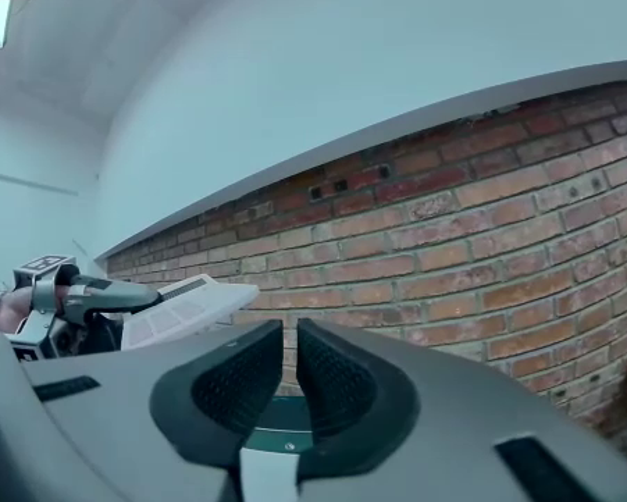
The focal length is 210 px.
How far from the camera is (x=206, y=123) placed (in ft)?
2.213

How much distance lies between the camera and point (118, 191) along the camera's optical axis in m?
1.161

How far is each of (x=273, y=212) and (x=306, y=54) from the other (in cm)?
52.2

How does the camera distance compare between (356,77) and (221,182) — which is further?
(221,182)

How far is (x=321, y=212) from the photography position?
611 mm

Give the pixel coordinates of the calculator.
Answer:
(192, 305)

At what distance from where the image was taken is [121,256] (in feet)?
4.644

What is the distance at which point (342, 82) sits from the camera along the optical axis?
0.430 metres

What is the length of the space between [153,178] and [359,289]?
110.0 cm

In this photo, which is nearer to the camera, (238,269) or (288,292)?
(288,292)

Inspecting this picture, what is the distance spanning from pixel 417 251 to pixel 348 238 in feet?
0.604

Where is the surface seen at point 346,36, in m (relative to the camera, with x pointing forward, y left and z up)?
(0.410, -0.109, 0.594)

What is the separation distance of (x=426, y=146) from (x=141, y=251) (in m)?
1.682

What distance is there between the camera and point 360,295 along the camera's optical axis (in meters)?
0.562

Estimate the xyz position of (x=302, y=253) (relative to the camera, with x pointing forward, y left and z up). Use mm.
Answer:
(639, 34, -9)

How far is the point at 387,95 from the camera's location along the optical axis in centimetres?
38.7

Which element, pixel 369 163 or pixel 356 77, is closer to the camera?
pixel 356 77

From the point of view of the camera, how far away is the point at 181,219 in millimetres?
843
